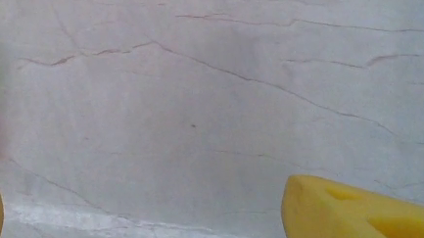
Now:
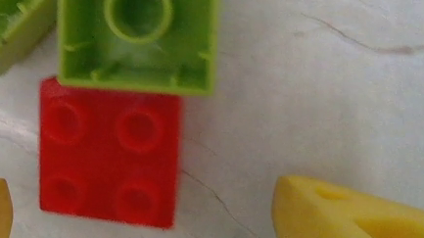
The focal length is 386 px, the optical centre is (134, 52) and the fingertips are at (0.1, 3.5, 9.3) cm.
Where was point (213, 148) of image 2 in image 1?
[2, 134]
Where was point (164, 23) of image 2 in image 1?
out of view
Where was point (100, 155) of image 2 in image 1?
out of view
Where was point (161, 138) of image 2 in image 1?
out of view
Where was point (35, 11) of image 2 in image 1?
out of view
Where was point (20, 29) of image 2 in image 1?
out of view
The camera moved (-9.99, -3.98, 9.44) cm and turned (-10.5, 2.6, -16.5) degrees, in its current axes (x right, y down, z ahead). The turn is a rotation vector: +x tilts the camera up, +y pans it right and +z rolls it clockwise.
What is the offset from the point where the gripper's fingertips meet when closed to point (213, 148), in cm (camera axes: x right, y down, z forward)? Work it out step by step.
Match in image 1: (2, 134)
Lens distortion: small
Without the rotation = (2, 134) rotated by (10.5, -2.6, 16.5) degrees = (-24, 21)
Parallax in x = -24 - 213 = -237 px
Pixels from centre = -24 - 134 = -158 px
Depth = (focal length * move right - pixels from centre * move ahead) / parallax = (386 * (-9.99) - (-158) * 9.44) / (-237) = (-3856.14 - (-1491.52)) / (-237) = -2364.62 / (-237) = 10.0 cm
Right of the camera = (x - centre x) * depth / focal length = (213 - 134) * 10.0 / 386 = 2.0 cm
Down from the camera = (y - centre y) * depth / focal length = (148 - 52) * 10.0 / 386 = 2.5 cm
From the fingertips = (right, down, depth) - fingertips = (2.0, 2.5, 10.0) - (0.1, 3.5, 9.3) = (1.9, -1.0, 0.7) cm
Is that point where the fingertips would close? maybe
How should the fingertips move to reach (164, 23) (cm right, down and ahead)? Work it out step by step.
Match in image 1: out of view, so can't triangulate
Estimated depth ~ 7.5 cm
Right of the camera = (x - centre x) * depth / focal length = (164 - 134) * 7.5 / 386 = 0.6 cm
Down from the camera = (y - centre y) * depth / focal length = (23 - 52) * 7.5 / 386 = -0.6 cm
From the fingertips = (right, down, depth) - fingertips = (0.6, -0.6, 7.5) - (0.1, 3.5, 9.3) = (0.5, -4.1, -1.8) cm
Is that point where the fingertips would close? no
